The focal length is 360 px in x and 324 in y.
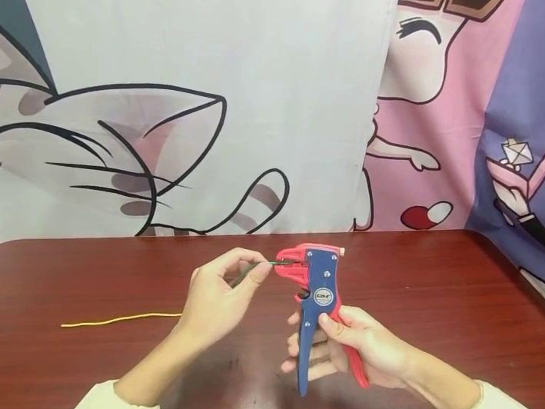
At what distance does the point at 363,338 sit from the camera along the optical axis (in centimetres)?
34.0

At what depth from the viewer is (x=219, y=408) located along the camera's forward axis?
0.44m

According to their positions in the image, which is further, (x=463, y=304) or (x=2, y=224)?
(x=2, y=224)

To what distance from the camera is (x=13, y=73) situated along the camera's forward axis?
0.54 meters

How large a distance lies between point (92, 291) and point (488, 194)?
0.77 m

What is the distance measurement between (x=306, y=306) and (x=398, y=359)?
0.10 m

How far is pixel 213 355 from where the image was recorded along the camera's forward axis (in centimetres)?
50.6

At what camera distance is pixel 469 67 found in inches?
23.01

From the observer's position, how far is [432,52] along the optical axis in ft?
1.86

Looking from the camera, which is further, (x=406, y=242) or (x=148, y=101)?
(x=406, y=242)

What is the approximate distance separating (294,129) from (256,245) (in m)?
0.27

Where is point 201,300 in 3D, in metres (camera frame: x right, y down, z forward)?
(-0.071, 0.107, 0.364)

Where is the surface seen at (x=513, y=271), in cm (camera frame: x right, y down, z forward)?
(47.1, 14.5, 66.8)

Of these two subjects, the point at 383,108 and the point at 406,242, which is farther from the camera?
the point at 406,242

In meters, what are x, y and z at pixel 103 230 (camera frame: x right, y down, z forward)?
(-0.326, 0.057, 0.719)

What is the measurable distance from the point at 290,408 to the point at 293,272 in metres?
0.21

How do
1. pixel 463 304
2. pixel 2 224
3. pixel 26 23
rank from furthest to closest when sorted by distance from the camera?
pixel 2 224 → pixel 463 304 → pixel 26 23

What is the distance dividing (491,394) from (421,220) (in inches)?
19.26

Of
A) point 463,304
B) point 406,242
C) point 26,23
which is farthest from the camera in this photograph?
point 406,242

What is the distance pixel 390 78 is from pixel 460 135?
0.20 meters

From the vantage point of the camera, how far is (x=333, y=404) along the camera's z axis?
17.60 inches

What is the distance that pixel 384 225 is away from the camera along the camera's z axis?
77.0 centimetres

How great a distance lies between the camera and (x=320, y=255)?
0.38m
